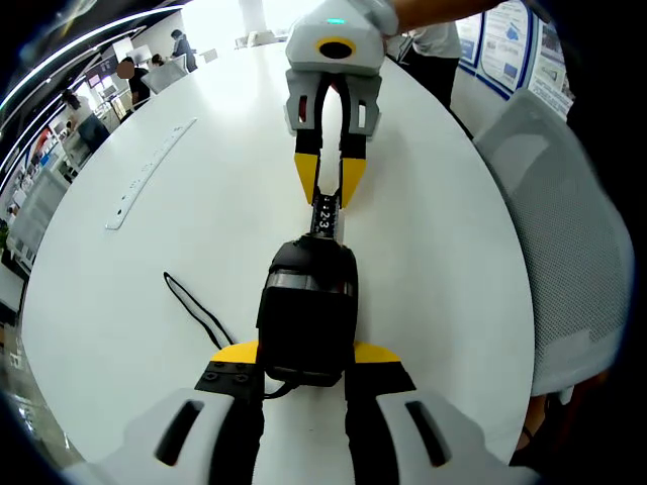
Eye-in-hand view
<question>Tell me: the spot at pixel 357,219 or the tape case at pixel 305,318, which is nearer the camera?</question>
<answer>the tape case at pixel 305,318</answer>
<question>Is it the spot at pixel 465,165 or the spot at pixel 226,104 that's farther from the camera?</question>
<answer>the spot at pixel 226,104</answer>
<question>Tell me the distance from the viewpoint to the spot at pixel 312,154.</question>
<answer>~17.0 centimetres</answer>
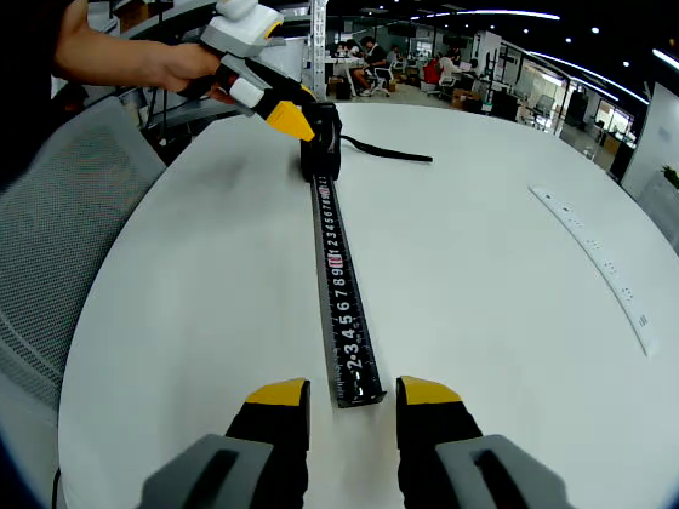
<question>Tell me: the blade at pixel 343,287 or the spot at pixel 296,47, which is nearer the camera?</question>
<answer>the blade at pixel 343,287</answer>
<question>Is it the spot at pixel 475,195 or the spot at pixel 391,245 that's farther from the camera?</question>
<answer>the spot at pixel 475,195</answer>
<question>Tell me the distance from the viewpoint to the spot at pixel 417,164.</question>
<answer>~32.2 centimetres</answer>
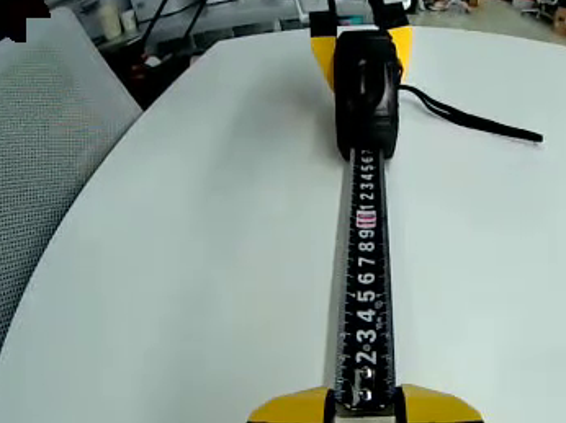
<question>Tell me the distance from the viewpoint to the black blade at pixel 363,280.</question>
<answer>~15.6 centimetres</answer>
